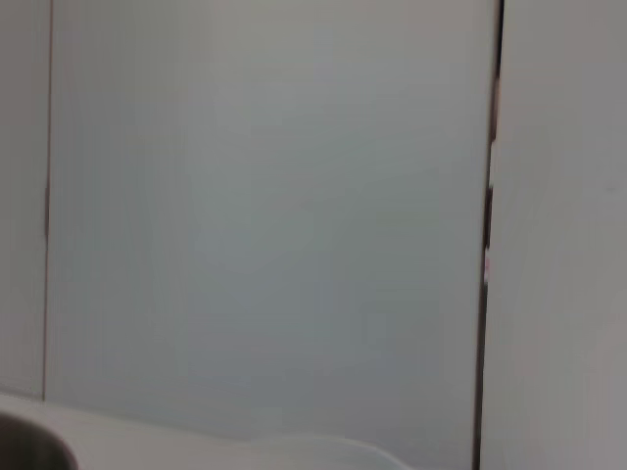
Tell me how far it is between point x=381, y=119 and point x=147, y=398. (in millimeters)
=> Around 321 millimeters
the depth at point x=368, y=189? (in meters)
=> Around 0.446 meters
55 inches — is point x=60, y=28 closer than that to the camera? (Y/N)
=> Y
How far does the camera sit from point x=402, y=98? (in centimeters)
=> Around 43.4 centimeters
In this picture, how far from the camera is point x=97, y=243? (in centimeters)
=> Around 55.2 centimeters
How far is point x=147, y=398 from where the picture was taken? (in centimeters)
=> Around 53.7 centimeters
